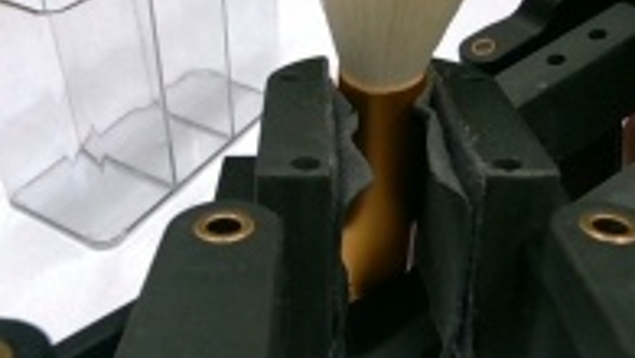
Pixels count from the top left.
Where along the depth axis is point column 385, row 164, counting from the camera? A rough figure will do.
10 cm
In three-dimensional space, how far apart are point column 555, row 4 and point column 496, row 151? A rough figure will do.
8 cm
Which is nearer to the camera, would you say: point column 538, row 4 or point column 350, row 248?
point column 350, row 248
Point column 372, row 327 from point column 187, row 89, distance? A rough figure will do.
21 cm
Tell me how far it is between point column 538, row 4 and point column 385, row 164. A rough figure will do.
7 cm
